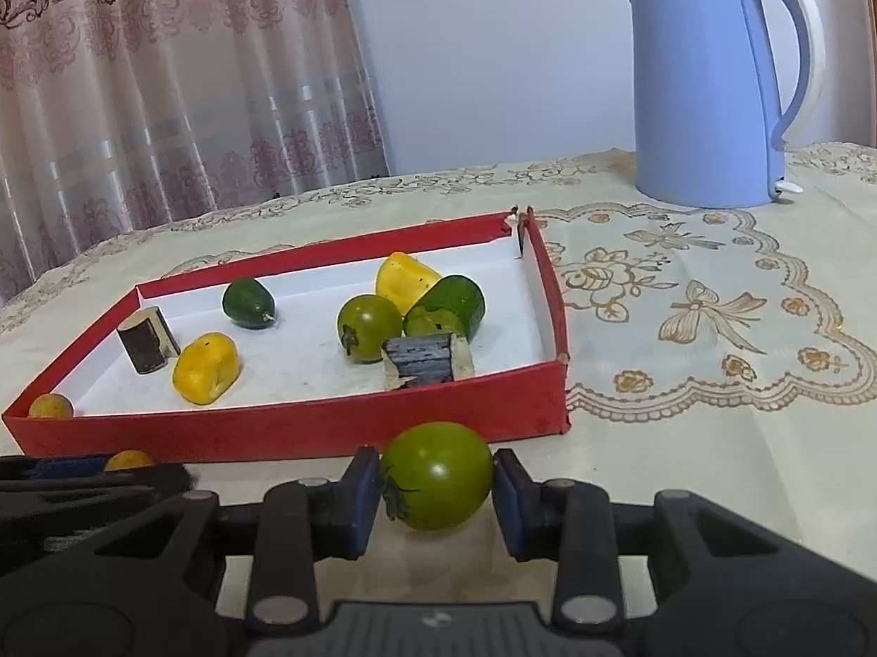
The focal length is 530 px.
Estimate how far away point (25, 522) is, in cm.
9.1
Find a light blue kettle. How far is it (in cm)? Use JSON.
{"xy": [711, 127], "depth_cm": 38.2}
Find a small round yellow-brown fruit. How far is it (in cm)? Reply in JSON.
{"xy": [49, 404], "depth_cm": 25.1}
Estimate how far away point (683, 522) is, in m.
0.075
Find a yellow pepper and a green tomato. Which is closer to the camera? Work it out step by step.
Yellow pepper: pixel (401, 277), depth ≈ 31.3 cm
Green tomato: pixel (437, 471), depth ≈ 12.6 cm
Depths: 12.6 < 31.3
Closer: green tomato
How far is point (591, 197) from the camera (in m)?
0.474
